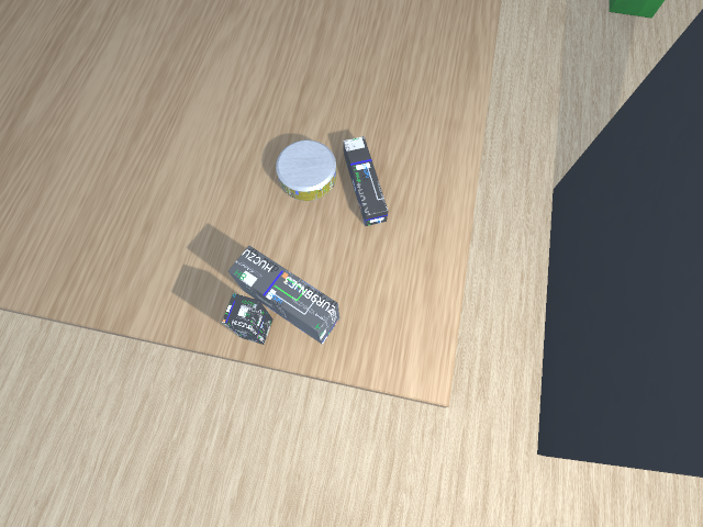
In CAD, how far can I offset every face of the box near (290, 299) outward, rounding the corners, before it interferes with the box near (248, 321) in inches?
0.3
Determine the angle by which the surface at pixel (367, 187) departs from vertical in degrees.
90
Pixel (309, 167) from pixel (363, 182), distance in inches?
3.1
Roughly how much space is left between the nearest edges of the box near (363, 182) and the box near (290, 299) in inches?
5.1
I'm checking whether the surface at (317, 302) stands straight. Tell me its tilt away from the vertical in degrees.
90
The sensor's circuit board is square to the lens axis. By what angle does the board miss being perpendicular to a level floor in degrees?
69
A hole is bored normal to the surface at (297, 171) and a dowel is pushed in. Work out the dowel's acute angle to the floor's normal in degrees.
0
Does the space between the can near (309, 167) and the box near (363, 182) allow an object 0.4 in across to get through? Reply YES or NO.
YES
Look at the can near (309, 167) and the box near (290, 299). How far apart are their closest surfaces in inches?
4.4
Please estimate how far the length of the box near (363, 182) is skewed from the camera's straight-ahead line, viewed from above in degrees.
14
